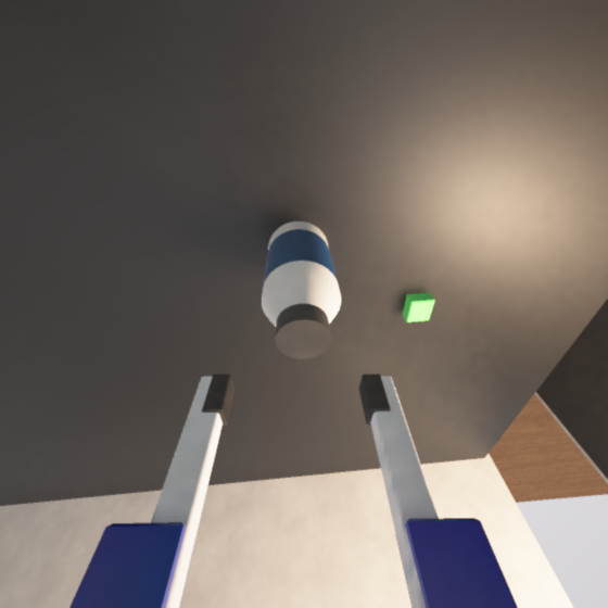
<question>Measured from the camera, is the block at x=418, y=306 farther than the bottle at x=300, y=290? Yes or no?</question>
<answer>Yes</answer>
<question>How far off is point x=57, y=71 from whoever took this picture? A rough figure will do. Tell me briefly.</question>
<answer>144 millimeters from the camera.</answer>
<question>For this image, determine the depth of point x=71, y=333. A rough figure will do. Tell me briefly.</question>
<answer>Around 266 millimeters.</answer>
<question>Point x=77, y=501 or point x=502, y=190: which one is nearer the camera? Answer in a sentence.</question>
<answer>That's point x=502, y=190.</answer>
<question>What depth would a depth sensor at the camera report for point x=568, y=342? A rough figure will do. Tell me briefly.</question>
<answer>310 millimeters.</answer>
